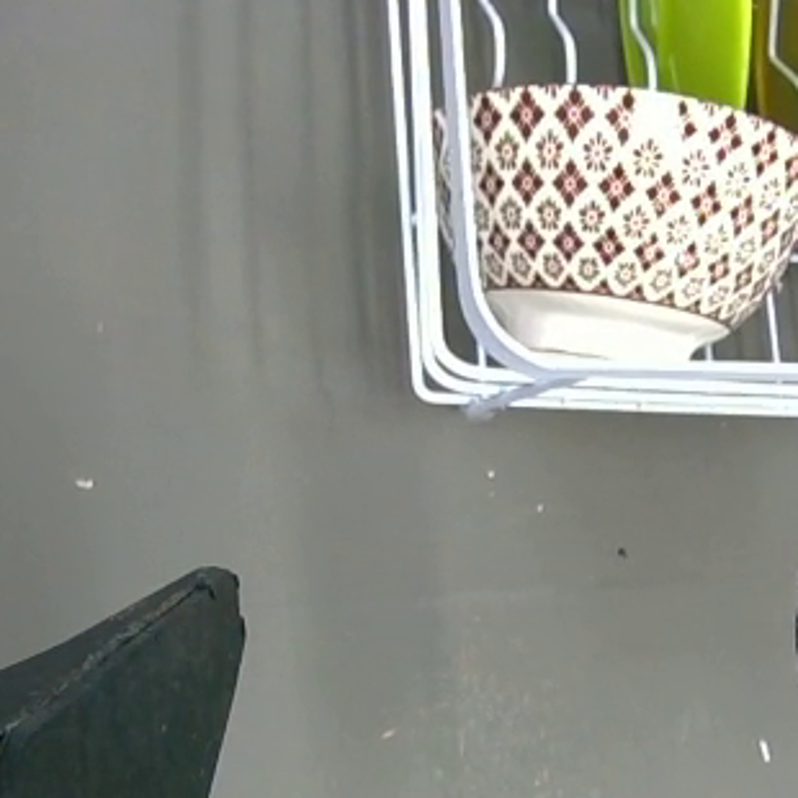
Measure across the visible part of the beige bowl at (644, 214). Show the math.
Physical size ≈ 7.2 cm
Edges: (648, 91), (648, 361)
Size in the image = 361 − 91 = 270 px
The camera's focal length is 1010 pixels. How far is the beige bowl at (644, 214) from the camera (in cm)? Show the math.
Depth = focal length × physical size ÷ size in the image = 1010 × 7.2 ÷ 270 = 26.9 cm
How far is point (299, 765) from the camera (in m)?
0.304
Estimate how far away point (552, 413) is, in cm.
36.2
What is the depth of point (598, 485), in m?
0.364
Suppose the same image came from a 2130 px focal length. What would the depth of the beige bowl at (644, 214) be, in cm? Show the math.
Depth = focal length × physical size ÷ size in the image = 2130 × 7.2 ÷ 270 = 56.8 cm
